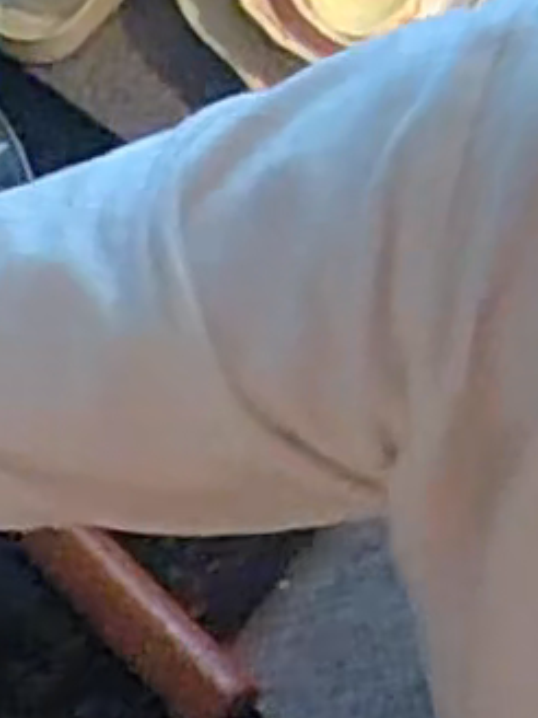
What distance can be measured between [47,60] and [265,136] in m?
0.414

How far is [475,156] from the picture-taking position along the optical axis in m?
0.240

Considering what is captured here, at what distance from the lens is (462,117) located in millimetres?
242

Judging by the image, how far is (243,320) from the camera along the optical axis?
25.8 cm

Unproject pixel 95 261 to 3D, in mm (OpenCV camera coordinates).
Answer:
(-33, -19, 267)

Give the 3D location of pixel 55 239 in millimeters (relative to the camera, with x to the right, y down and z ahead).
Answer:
(-42, -24, 275)

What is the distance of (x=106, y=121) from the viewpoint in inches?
26.29

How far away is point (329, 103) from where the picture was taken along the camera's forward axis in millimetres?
269

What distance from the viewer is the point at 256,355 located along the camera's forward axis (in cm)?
26.0

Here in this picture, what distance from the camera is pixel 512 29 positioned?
0.249 metres

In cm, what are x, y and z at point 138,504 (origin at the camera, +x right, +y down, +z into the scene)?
(-2.8, 3.0, 29.9)

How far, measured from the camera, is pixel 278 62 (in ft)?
2.005

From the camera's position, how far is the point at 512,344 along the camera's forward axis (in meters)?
0.241
